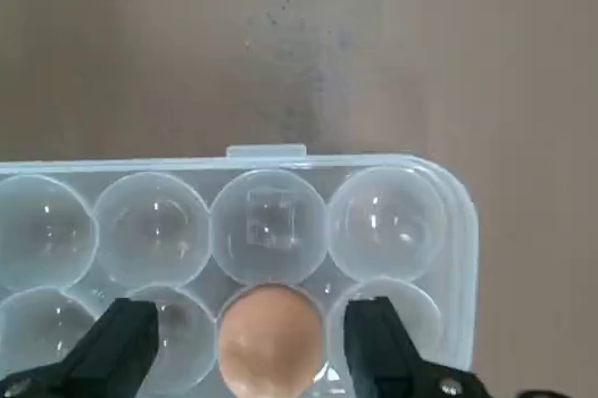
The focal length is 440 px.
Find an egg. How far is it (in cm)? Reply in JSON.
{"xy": [272, 331], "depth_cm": 16.6}
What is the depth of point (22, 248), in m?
0.186
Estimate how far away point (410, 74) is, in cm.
19.9
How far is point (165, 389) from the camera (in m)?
0.194
